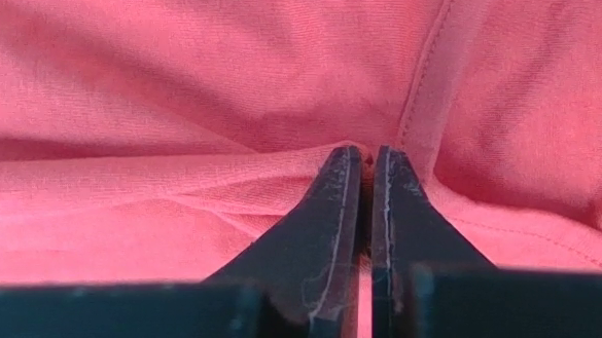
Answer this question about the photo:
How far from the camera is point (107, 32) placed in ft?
0.581

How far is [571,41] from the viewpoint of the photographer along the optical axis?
16.4 centimetres

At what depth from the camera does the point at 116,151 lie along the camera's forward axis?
189 millimetres

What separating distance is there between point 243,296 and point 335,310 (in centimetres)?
3.3

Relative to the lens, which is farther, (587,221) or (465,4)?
(587,221)

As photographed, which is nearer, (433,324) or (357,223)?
(433,324)

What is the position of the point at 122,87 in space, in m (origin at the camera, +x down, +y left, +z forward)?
(-0.022, 0.048, 0.183)

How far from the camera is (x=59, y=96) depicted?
0.182 m

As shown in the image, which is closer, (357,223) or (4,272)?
(357,223)

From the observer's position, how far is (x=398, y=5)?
16.3 centimetres

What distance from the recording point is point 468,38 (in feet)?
0.535

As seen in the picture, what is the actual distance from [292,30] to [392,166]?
0.188ft

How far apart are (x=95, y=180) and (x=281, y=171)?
51mm

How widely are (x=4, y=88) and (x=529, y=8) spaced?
5.53 inches

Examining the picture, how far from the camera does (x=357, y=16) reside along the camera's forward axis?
0.544 ft

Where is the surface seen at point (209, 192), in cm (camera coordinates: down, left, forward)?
(0.6, 2.5, 18.9)

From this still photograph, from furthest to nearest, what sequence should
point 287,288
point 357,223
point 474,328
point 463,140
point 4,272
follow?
point 4,272 → point 463,140 → point 357,223 → point 287,288 → point 474,328

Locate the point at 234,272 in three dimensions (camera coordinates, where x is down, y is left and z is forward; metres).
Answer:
(0.013, 0.008, 0.086)

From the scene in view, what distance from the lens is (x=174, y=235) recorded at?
20.9cm

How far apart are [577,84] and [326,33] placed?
6.8cm

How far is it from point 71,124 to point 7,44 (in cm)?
2.7

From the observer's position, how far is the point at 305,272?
0.274ft

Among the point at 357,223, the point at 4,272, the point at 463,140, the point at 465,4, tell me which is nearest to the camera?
the point at 357,223
